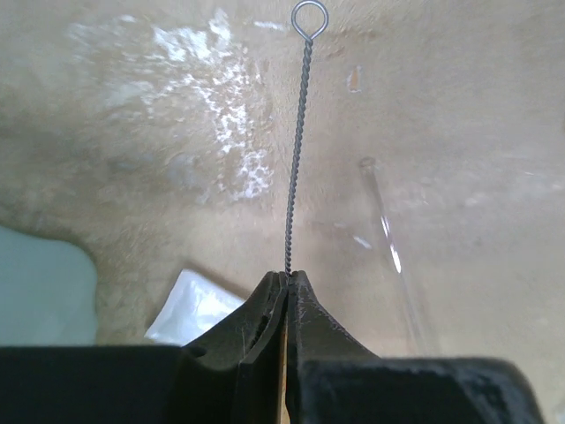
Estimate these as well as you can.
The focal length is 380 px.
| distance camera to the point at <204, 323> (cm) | 21.0 |
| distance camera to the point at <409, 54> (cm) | 13.5 |
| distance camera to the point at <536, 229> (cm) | 16.1 |
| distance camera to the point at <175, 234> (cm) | 18.7 |
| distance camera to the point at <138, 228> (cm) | 18.9 |
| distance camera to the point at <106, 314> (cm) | 22.0 |
